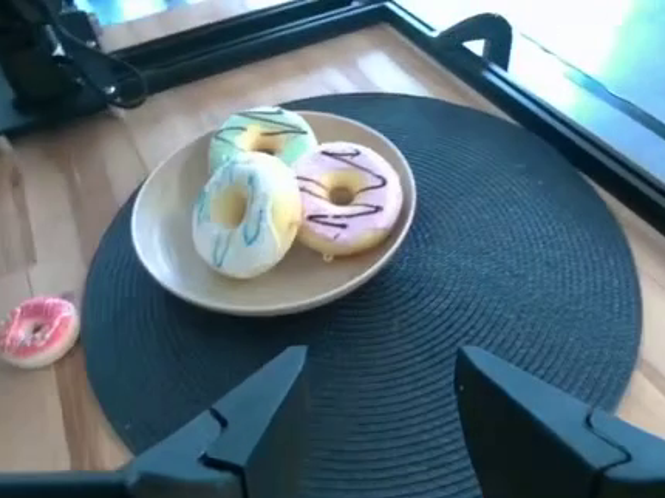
Tell me how much farther the gripper must advance to line up with the donuts near (x=280, y=186). 0.218 m.
how much do i slide the jaws over and up or down so they're lined up on the donuts near (x=280, y=186) Left by 0.049 m, up by 0.000 m.
